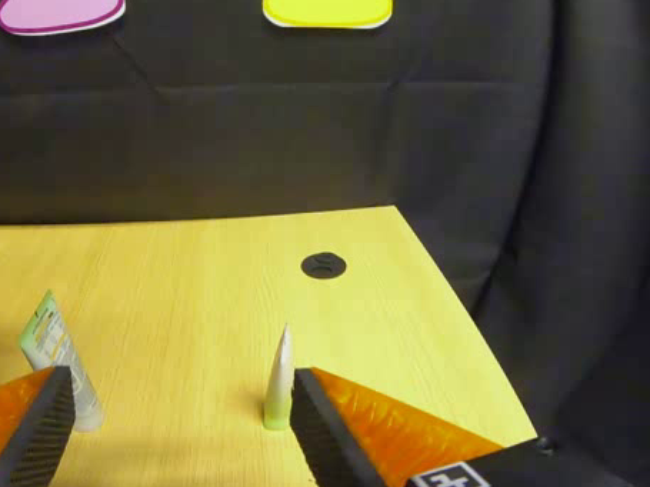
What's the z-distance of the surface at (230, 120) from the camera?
approx. 21.5 inches
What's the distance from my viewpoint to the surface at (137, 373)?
approx. 15.9 inches
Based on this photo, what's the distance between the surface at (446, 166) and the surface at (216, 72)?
approx. 15.0 inches
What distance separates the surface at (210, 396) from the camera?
approx. 15.5 inches
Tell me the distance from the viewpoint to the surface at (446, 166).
approx. 27.1 inches
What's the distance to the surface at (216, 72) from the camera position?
approx. 19.5 inches
